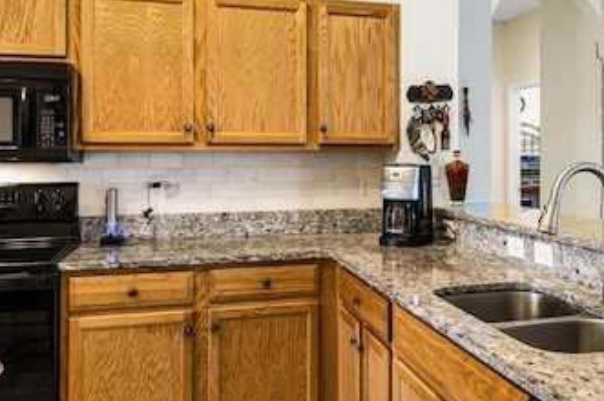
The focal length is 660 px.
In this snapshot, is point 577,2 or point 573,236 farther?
point 577,2

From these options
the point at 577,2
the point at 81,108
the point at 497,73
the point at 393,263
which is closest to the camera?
the point at 393,263

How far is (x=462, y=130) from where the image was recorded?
351 cm

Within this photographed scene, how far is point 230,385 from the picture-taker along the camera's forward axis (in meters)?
3.08

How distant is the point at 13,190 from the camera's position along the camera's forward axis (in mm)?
3371

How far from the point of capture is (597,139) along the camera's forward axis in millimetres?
3837

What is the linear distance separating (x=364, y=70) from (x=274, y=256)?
3.52ft

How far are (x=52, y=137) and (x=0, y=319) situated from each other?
0.79 metres

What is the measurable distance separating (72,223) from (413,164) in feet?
5.48

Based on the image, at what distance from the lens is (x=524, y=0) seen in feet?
22.0

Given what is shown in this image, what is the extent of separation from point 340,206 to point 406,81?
80 centimetres

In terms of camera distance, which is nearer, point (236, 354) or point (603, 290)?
point (603, 290)

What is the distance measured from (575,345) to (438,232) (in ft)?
4.87

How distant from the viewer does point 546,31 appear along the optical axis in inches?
175

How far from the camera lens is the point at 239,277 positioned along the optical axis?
3.05 meters

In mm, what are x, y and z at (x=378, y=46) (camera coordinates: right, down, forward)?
(402, -805, 3400)

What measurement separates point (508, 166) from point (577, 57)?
3834 millimetres

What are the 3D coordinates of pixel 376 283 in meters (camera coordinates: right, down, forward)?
(0.27, 0.29, 2.36)

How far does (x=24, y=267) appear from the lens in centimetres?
286

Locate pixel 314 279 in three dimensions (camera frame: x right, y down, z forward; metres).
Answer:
(0.07, 0.36, 3.11)

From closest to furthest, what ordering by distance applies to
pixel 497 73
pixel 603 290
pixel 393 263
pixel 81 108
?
1. pixel 603 290
2. pixel 393 263
3. pixel 81 108
4. pixel 497 73

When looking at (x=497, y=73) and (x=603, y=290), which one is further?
(x=497, y=73)

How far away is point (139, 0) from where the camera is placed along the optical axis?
10.5 ft
